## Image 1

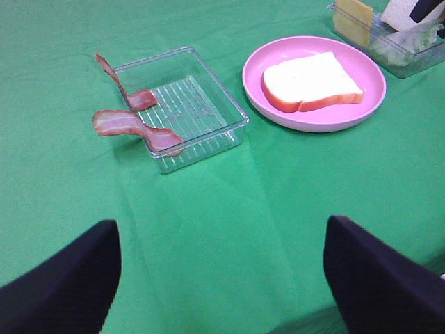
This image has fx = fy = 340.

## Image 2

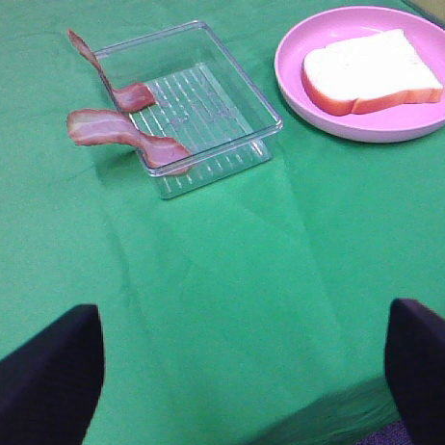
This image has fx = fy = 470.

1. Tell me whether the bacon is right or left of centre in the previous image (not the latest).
left
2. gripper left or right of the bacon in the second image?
right
